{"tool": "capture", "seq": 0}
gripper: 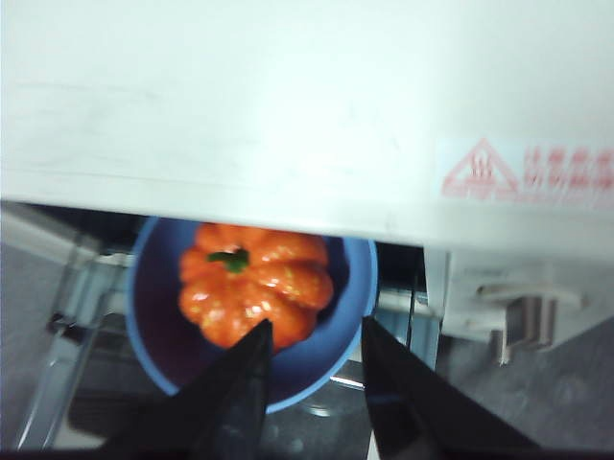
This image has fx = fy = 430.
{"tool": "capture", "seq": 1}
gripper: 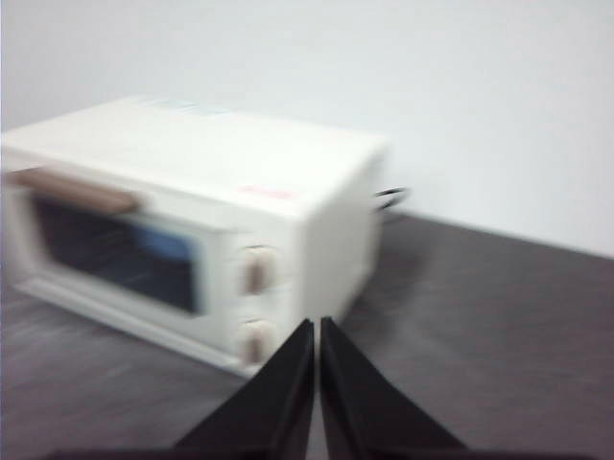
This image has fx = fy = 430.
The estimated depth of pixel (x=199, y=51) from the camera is 0.78 m.
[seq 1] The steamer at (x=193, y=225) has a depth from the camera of 0.36 m.
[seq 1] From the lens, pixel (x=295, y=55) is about 0.71 m away.
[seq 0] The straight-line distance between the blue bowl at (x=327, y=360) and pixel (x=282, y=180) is 0.11 m.
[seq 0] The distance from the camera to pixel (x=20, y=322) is 0.40 m.
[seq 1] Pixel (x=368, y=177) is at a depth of 0.43 m.
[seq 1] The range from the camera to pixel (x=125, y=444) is 0.37 m.
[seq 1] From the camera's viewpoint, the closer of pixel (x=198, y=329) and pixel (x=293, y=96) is pixel (x=198, y=329).
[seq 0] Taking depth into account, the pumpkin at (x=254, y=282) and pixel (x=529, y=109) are 0.14 m apart.
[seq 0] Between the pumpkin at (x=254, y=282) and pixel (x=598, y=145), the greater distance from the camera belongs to the pumpkin at (x=254, y=282).
